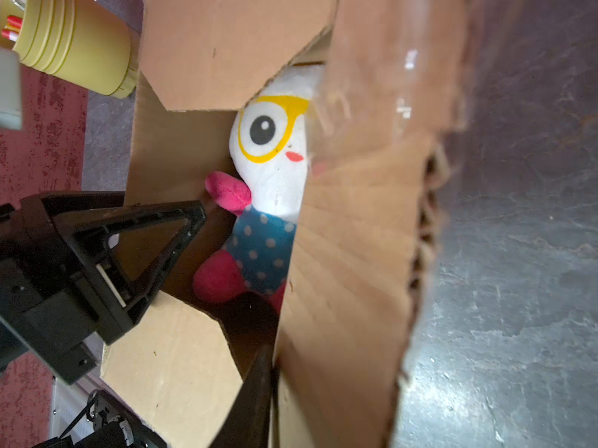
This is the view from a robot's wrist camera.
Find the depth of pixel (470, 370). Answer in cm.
21.0 centimeters
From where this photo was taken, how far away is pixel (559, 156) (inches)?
7.3 inches
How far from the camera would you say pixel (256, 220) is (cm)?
20.4 centimeters
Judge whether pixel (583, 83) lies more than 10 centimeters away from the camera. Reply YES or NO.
YES
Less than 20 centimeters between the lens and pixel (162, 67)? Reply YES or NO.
YES
